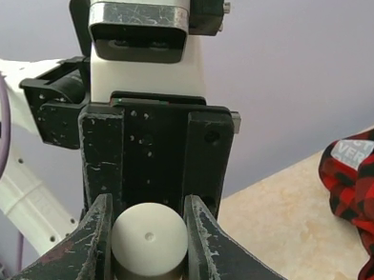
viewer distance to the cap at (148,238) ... 11.8 cm.
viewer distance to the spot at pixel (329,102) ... 88.2 cm.
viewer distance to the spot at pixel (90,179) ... 19.7 cm.
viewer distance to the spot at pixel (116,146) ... 19.4 cm.
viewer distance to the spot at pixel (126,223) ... 12.1 cm.
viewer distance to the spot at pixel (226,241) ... 10.0 cm.
